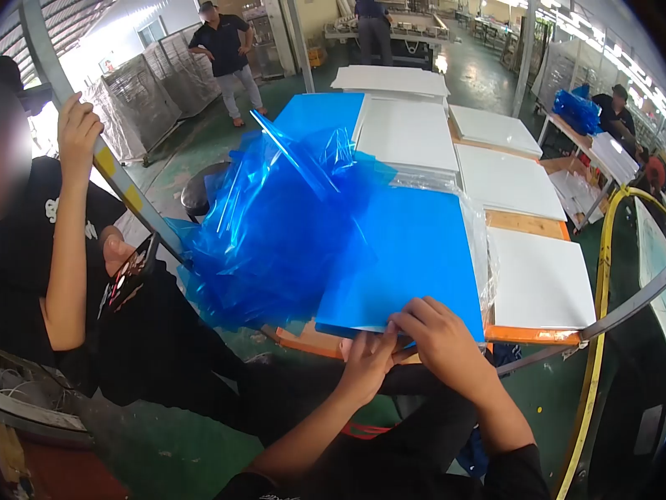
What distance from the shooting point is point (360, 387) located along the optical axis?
297 millimetres

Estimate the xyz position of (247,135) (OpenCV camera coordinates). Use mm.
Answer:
(-186, -255, 502)

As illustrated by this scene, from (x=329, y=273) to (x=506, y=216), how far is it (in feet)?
1.661

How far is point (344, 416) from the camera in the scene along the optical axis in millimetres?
302

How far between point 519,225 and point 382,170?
1.353 feet

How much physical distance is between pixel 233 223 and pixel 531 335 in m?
0.660

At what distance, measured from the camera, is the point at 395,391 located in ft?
2.630

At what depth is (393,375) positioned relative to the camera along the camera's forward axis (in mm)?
789

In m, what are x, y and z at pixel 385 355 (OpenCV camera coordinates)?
(0.069, 0.135, 0.304)

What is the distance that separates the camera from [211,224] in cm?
45.3

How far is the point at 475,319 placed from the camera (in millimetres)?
330

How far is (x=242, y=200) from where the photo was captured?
1.452 feet

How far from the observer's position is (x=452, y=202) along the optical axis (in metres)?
0.511

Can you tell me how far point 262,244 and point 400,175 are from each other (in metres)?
0.339

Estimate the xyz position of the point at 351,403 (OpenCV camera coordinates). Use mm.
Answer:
(28, 207, 300)

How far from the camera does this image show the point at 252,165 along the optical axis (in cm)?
46.0
